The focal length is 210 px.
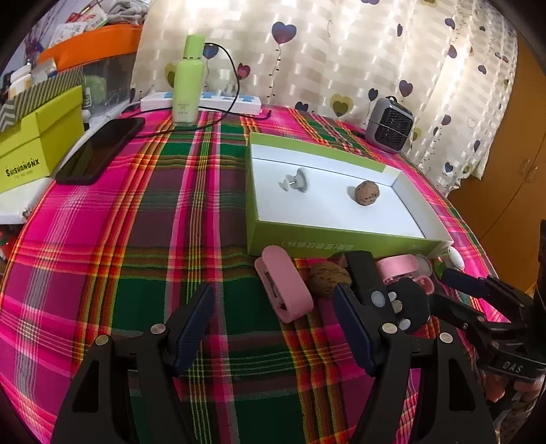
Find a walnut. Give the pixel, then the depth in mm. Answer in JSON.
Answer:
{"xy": [367, 192], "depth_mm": 224}

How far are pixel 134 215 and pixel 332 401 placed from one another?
0.202 m

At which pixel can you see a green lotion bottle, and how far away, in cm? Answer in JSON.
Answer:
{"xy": [187, 79], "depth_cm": 22.7}

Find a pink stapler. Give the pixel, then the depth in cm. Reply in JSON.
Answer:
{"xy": [286, 287], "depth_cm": 11.9}

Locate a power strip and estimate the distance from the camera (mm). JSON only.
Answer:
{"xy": [204, 101], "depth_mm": 337}

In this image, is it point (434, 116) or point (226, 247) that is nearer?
point (226, 247)

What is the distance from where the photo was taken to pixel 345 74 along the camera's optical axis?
459 millimetres

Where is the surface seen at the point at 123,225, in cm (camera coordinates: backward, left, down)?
(-14.2, 12.4, -0.6)

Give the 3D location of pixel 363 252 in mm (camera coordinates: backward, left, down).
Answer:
(-154, -71, 16)

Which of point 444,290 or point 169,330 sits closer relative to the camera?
point 169,330

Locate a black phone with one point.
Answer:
(99, 150)

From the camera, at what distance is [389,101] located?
1.203 feet

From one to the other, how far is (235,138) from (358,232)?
221mm

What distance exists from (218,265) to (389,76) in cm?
73.4

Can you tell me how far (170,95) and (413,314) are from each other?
0.508 meters

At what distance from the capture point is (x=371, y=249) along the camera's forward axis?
16.8cm

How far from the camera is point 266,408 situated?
0.280 feet

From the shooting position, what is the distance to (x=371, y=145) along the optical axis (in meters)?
0.454

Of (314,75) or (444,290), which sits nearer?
(444,290)

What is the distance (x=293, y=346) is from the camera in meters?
0.115

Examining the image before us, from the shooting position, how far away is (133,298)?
0.109 metres

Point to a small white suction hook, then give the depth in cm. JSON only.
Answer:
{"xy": [295, 180], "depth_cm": 22.6}

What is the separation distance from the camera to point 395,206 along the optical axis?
10.34 inches
